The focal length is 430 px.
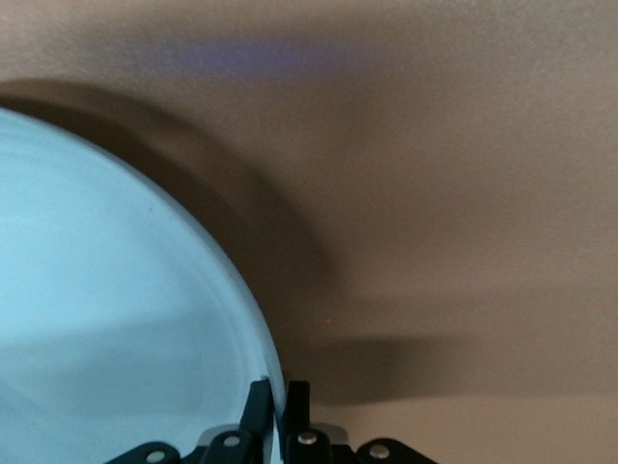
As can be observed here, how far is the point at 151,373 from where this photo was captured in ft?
0.53

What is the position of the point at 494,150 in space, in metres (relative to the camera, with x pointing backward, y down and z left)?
(-0.116, -0.022, -0.050)

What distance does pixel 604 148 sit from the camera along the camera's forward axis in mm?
112

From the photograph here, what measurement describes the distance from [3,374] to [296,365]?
11.5cm

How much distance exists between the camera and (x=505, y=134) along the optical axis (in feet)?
0.37

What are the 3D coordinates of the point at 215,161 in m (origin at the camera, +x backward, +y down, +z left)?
(-0.129, -0.021, 0.028)

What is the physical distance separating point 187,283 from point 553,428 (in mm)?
142

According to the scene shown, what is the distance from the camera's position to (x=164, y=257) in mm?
142

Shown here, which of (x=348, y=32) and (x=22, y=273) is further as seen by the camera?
(x=22, y=273)

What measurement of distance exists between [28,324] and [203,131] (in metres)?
0.10

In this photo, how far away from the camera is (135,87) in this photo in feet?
0.40

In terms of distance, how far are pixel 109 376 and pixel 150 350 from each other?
0.02m

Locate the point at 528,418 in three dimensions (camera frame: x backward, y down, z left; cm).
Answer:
(-15.4, 6.8, -8.0)

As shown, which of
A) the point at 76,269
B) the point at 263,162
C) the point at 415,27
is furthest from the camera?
the point at 76,269

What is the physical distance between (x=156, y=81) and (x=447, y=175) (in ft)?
0.28

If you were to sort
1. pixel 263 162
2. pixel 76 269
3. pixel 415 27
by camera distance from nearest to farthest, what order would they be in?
pixel 415 27 < pixel 263 162 < pixel 76 269

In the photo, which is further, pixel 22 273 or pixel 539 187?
pixel 22 273

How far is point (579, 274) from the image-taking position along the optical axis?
0.13 metres

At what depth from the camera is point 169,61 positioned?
117 mm

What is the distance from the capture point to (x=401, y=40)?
10.8cm

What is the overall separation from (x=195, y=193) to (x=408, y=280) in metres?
0.07

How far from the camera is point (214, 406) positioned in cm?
16.6

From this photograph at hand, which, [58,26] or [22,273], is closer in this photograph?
[58,26]
